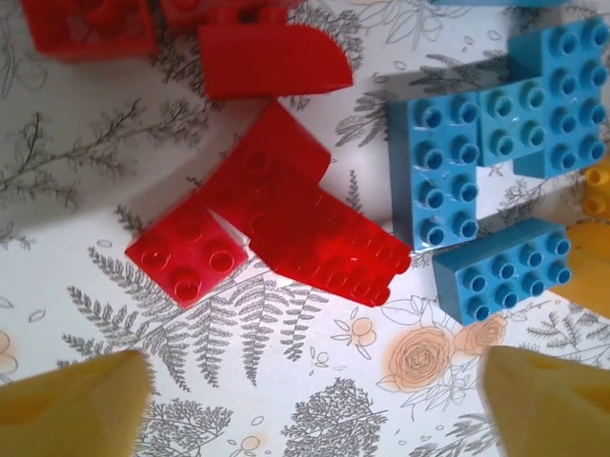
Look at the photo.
Operator: Suppose a depth sensor read the small blue brick at (x=483, y=276) as exactly as far away as the red lego at (x=72, y=30), and the reading for the red lego at (x=72, y=30) was accurate. Was the reading for the small blue brick at (x=483, y=276) too high or too low?
Robot: too low
Operator: To help a person at the camera spot the small blue brick at (x=483, y=276), should I tell them it's left or right of the red lego at (x=72, y=30)?
Robot: right
Operator: Would a camera move just long enough to touch the red lego at (x=72, y=30) be too short to touch the small blue brick at (x=483, y=276)?
Robot: yes
